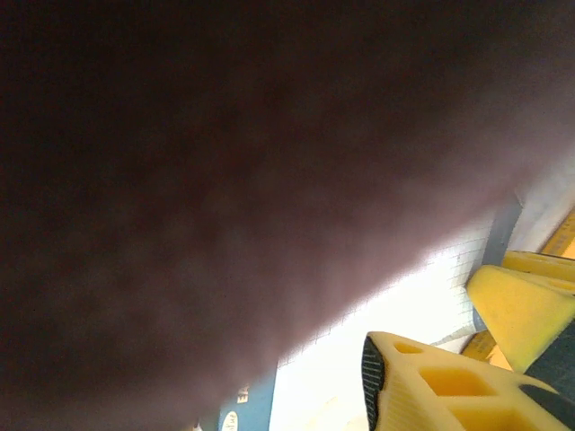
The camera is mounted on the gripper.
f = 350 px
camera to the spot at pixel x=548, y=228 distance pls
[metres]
~0.250 m
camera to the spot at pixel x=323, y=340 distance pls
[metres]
~0.117 m
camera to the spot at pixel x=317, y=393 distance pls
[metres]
~0.132 m
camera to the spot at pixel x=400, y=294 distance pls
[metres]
~0.129 m
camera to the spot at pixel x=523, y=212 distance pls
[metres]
~0.212 m
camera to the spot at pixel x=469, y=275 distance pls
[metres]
~0.154 m
